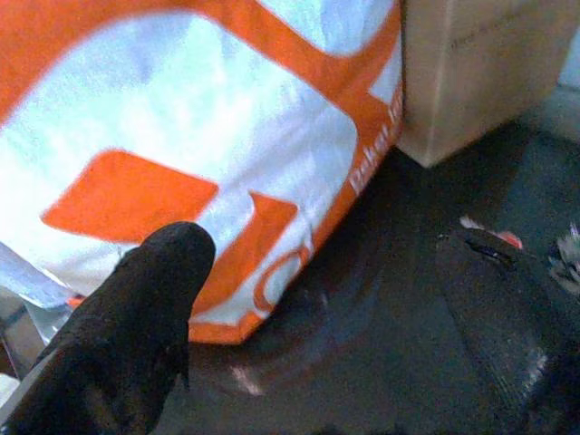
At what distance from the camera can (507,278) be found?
7.2 cm

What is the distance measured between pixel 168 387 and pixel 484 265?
0.233 feet

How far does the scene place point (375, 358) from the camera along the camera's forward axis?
0.275 m

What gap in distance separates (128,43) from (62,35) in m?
0.021

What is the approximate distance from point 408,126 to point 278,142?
7.57 inches

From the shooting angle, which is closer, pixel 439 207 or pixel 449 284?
pixel 449 284

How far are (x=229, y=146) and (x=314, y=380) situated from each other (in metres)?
0.189

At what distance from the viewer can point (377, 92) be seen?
268mm

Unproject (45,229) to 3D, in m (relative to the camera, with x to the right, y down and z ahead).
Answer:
(-0.105, 0.005, 0.156)

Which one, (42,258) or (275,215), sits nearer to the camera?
(42,258)

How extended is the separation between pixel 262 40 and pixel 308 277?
200 millimetres

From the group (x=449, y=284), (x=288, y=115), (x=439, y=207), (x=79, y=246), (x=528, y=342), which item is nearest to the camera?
(x=528, y=342)

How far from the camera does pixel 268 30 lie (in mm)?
172

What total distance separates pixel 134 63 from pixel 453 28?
22.5 centimetres

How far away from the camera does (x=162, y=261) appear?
3.03 inches

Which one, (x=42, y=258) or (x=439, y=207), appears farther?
(x=439, y=207)

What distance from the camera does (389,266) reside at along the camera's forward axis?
0.309 m

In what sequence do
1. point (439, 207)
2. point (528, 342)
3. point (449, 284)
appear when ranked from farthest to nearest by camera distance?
1. point (439, 207)
2. point (449, 284)
3. point (528, 342)

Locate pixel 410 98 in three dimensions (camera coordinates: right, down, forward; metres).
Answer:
(0.105, -0.105, 0.325)

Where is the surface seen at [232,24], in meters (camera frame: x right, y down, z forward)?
(-0.026, -0.084, 0.159)

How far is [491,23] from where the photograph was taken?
276 millimetres

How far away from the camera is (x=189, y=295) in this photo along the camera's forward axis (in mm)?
86

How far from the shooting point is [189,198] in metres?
0.181
